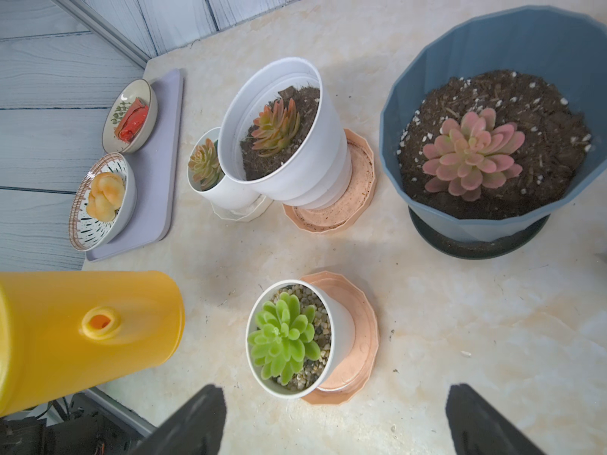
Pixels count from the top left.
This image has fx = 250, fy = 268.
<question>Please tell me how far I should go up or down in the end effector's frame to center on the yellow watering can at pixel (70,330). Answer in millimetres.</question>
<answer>51 mm down.</answer>
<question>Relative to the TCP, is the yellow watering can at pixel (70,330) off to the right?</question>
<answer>Nope.</answer>
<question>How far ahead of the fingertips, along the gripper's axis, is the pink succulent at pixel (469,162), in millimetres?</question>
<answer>114 mm.</answer>
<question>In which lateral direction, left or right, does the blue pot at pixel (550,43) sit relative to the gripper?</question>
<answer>Right.</answer>
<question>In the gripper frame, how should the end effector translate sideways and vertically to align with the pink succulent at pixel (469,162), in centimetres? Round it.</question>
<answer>9 cm to the right; 6 cm up.</answer>
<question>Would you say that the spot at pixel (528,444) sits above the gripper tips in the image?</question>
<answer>Nope.</answer>
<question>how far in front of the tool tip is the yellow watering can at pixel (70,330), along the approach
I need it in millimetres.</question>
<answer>78 mm.</answer>
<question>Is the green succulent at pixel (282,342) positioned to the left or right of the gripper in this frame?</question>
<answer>Left.</answer>
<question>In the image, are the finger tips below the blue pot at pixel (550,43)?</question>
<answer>Yep.</answer>
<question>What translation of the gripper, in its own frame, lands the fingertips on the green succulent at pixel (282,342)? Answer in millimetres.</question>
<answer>43 mm to the left; 65 mm down; 82 mm forward.</answer>
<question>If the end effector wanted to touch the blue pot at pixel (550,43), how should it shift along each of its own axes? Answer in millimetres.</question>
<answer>134 mm to the right; 122 mm up; 136 mm forward.</answer>
